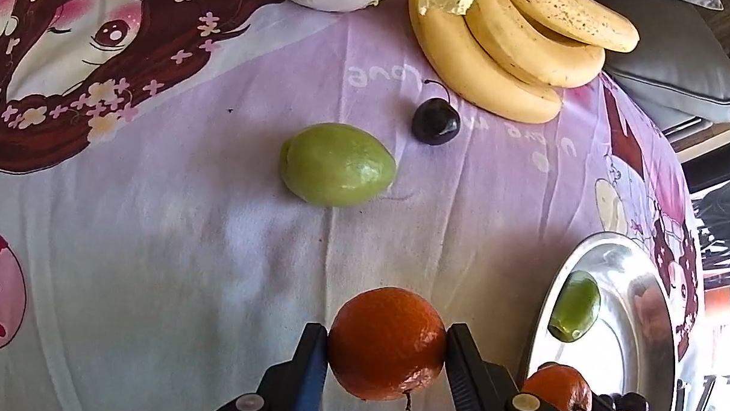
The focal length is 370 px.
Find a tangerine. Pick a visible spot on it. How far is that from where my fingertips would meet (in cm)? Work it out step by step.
Where the fingertips would meet: at (382, 335), depth: about 13.1 cm
Tangerine: at (386, 337), depth: about 10.9 cm
Forward = object depth - fingertip depth = 10.9 - 13.1 = -2.2 cm
Right of the fingertips: about 0.1 cm
Down from the fingertips: about -0.5 cm
Distance = sqrt(forward^2 + right^2 + down^2) = sqrt((-2.2)^2 + 0.1^2 + (-0.5)^2) = 2.3 cm
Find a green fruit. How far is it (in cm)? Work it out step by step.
Location: (329, 163)
Opposite edges: (337, 123), (337, 206)
Size in the image = 206 - 123 = 83 px
Real size: about 3.7 cm
Distance from the camera = focal length * real size / size in the image = 370 * 3.7 / 83 = 16.5 cm
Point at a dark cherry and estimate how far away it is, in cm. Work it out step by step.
Location: (436, 122)
Opposite edges: (418, 106), (451, 139)
Size in the image = sqrt((451 - 418)^2 + (139 - 106)^2) = 47 px
Real size: about 2.7 cm
Distance from the camera = focal length * real size / size in the image = 370 * 2.7 / 47 = 21.3 cm
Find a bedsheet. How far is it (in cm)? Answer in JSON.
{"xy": [111, 253], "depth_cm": 12.8}
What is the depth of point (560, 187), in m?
0.262
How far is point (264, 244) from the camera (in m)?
0.161
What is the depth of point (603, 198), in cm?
29.2
